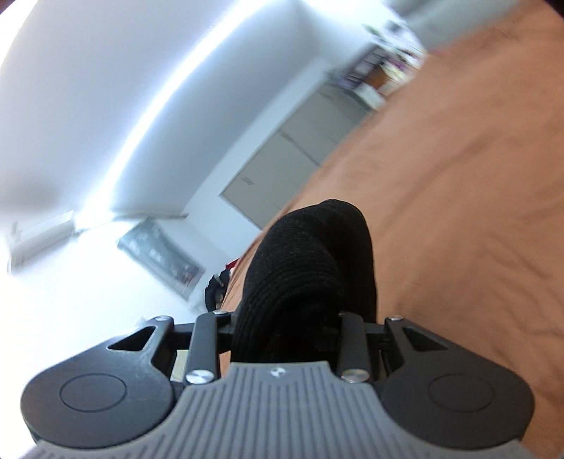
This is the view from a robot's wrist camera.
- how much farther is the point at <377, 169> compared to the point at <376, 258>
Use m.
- 0.32m behind.
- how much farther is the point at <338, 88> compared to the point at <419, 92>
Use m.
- 2.02m behind.
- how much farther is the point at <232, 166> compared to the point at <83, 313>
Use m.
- 1.97m behind.
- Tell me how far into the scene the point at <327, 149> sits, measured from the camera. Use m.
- The camera is 3.33m from the point at <327, 149>.
